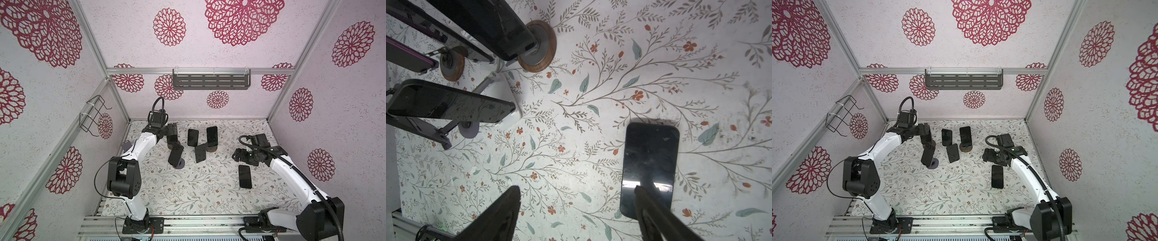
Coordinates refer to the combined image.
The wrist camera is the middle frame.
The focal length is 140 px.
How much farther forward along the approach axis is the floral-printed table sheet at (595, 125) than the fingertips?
144 mm.
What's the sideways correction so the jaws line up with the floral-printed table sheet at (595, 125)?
32 mm right.
